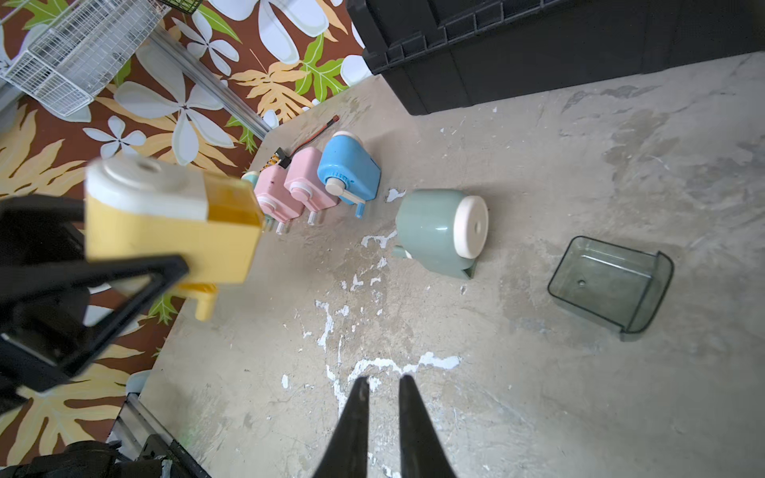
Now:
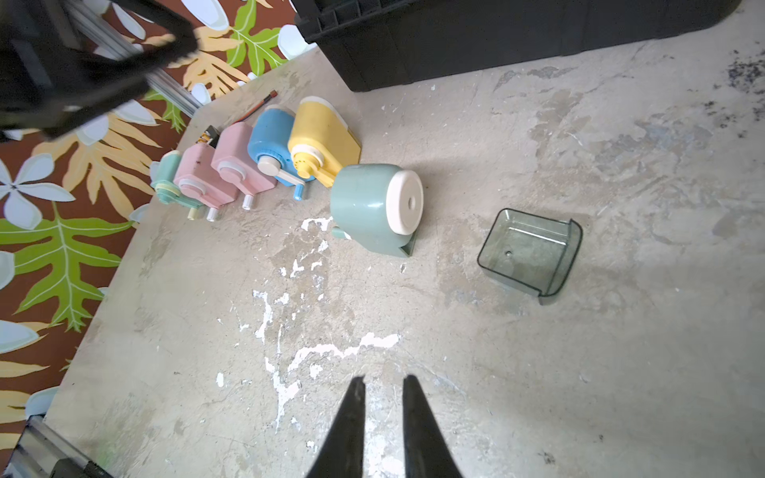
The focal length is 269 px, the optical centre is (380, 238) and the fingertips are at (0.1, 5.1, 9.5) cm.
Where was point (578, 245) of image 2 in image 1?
[668, 279]
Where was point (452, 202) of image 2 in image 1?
[516, 225]
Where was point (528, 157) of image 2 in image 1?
[603, 181]
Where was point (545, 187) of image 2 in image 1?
[624, 214]
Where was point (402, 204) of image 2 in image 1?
[469, 230]
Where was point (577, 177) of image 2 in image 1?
[664, 204]
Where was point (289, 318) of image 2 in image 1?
[349, 329]
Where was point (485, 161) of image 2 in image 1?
[554, 184]
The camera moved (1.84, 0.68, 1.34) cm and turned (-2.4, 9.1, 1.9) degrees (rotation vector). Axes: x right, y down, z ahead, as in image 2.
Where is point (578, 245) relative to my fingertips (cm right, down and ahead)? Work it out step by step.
Same point in image 1: (668, 279)
Lens distortion: small, but non-square pixels can throw off triangulation
Estimated depth ≈ 19.6 cm
Right of the camera = (x - centre x) * depth / focal length = (578 - 380) * 19.6 / 269 = 14.4 cm
Down from the camera = (y - centre y) * depth / focal length = (245 - 238) * 19.6 / 269 = 0.5 cm
Offset = (right, down, depth) - fingertips = (14.4, 0.5, 19.6) - (0.1, 5.1, 9.5) = (14.3, -4.6, 10.1) cm
Would the fingertips close on that exact spot? no
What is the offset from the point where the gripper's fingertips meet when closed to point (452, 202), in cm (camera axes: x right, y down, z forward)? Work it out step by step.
Same point in image 1: (516, 225)
Lens distortion: small
Corrected for the turn = (516, 225) rotated by (2.4, -9.1, -1.9) degrees = (466, 211)
Shift in x = 466 - 452 = 14 px
Pixels from centre = 466 - 380 = 86 px
Depth = (focal length * move right - pixels from centre * move ahead) / shift = (269 * 1.84 - 86 * 1.34) / 14 = (494.96 - 115.24) / 14 = 379.72 / 14 = 27.1 cm
Right of the camera ≈ 7.3 cm
Down from the camera ≈ -3.4 cm
Offset = (right, down, depth) - fingertips = (7.3, -3.4, 27.1) - (0.1, 5.1, 9.5) = (7.2, -8.5, 17.6) cm
Would the fingertips close on that exact spot? no
